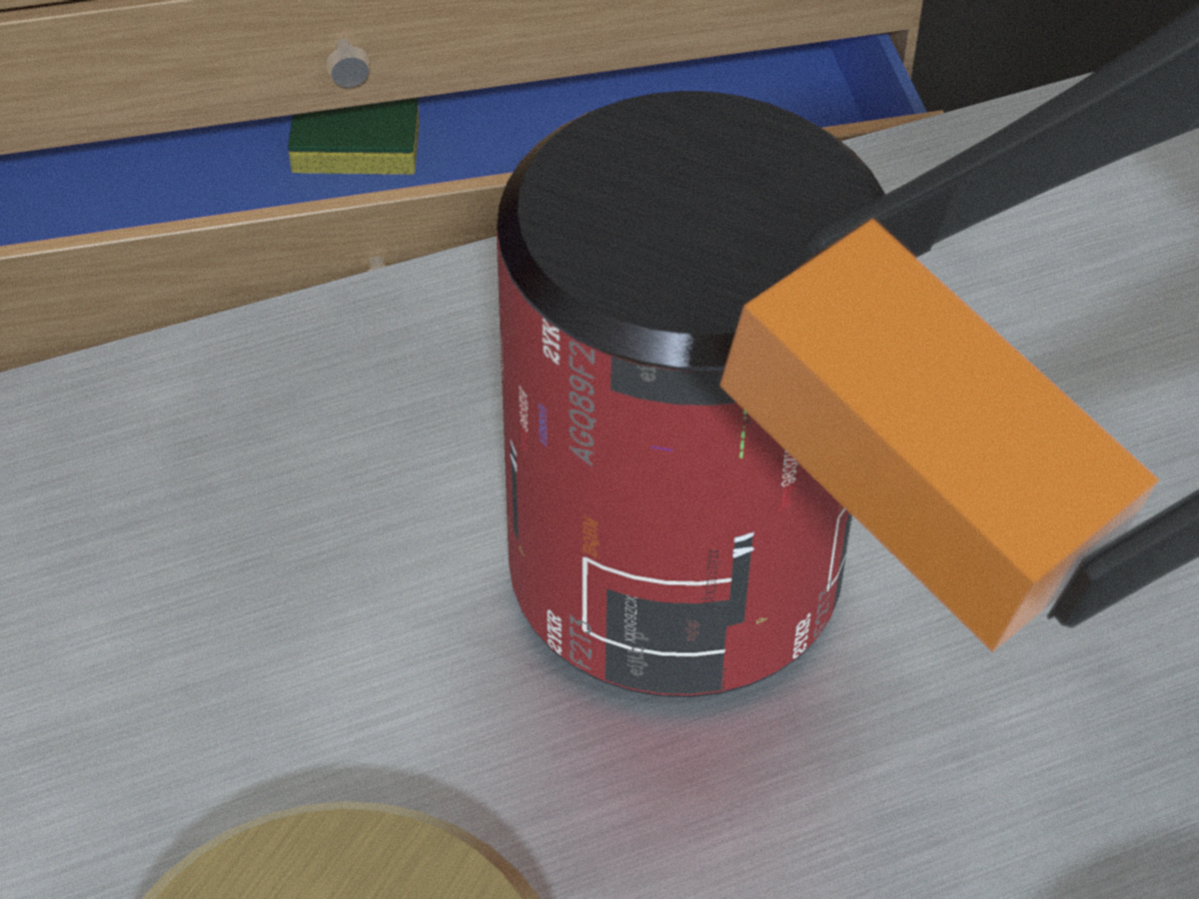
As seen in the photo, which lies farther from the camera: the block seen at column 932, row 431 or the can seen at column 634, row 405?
The can

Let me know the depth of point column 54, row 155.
Around 156 cm

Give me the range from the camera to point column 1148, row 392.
Around 52 cm

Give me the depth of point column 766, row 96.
Around 161 cm

